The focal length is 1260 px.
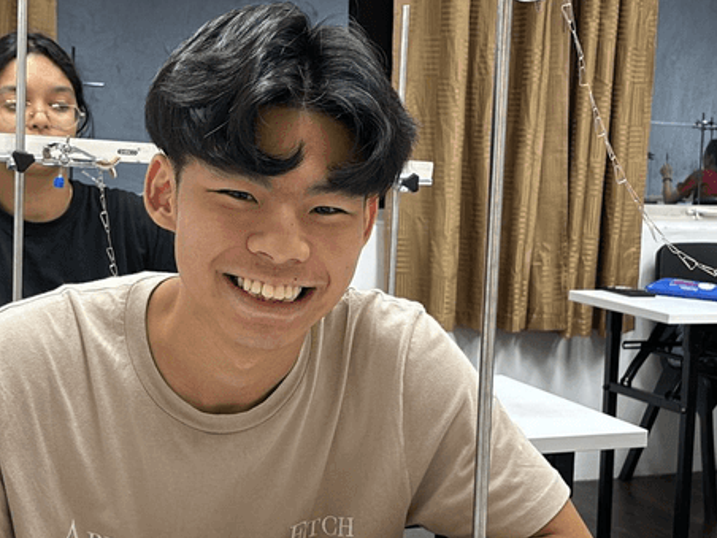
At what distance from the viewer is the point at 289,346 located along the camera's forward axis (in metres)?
1.18

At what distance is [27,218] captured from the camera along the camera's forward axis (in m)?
2.58

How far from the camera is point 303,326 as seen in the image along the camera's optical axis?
44.4 inches

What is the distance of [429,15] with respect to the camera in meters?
4.38

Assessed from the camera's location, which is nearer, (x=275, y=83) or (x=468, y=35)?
(x=275, y=83)

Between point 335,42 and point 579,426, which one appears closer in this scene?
point 335,42

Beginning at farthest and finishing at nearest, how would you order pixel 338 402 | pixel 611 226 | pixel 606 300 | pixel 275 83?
1. pixel 611 226
2. pixel 606 300
3. pixel 338 402
4. pixel 275 83

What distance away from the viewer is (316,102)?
3.47 feet

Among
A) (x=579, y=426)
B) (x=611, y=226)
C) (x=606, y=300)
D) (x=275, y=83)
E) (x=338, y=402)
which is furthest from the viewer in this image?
(x=611, y=226)

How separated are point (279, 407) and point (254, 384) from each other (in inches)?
1.3

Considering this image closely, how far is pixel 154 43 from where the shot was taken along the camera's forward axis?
4.28 metres

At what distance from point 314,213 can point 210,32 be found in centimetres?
18

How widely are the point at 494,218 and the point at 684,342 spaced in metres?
2.72

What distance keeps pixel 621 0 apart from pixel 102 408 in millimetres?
3783

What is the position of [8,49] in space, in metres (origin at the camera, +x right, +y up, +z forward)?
(-0.72, 0.45, 2.58)

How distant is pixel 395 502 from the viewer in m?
1.28

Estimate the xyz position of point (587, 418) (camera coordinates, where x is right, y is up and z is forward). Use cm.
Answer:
(45, -29, 245)

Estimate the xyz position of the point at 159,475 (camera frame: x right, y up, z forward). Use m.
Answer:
(-0.19, -0.19, 1.18)

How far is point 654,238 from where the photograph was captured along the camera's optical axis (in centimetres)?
495

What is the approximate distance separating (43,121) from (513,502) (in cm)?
156

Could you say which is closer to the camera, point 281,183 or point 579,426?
point 281,183

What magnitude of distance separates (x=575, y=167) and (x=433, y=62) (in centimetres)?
68

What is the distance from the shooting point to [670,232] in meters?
4.96
